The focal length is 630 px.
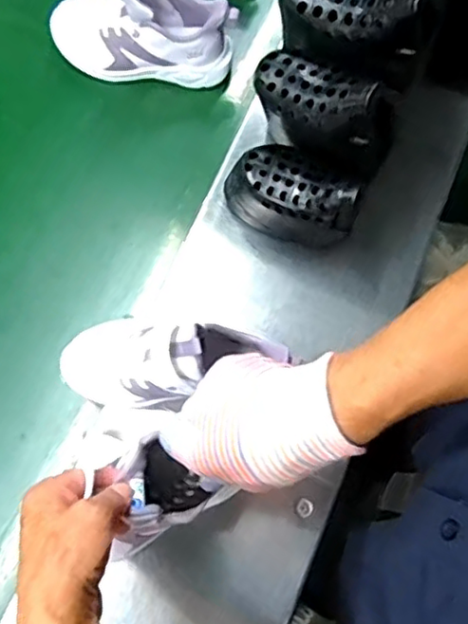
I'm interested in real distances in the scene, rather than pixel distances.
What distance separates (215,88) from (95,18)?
15.4cm

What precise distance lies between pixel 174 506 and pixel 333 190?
307 millimetres

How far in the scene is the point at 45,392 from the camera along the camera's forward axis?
633mm

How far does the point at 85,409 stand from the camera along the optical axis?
63.0cm

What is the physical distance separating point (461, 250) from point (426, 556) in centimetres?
105.4

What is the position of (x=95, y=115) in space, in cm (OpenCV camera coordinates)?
(-16.1, -22.8, 72.6)

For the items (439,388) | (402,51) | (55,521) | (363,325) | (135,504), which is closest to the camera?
(439,388)

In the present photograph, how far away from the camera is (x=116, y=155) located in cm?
72.1

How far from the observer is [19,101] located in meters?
0.722

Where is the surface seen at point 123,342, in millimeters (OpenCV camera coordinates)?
(-99, 28, 564)

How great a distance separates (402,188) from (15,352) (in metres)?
0.439

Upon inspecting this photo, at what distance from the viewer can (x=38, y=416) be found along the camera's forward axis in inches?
24.72

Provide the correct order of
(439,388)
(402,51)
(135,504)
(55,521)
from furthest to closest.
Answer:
(402,51) → (135,504) → (55,521) → (439,388)

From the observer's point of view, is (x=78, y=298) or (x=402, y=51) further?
(x=78, y=298)

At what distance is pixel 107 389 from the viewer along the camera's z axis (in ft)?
1.878

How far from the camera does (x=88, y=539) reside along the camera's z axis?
1.315 feet

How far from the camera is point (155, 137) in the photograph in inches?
28.56

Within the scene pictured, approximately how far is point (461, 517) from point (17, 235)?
540 millimetres

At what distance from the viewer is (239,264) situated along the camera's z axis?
676 mm

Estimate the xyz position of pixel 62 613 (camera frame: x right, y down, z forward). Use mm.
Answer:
(-101, 176, 366)

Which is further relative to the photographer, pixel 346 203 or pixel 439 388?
pixel 346 203

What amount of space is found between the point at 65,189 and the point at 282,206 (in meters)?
0.270
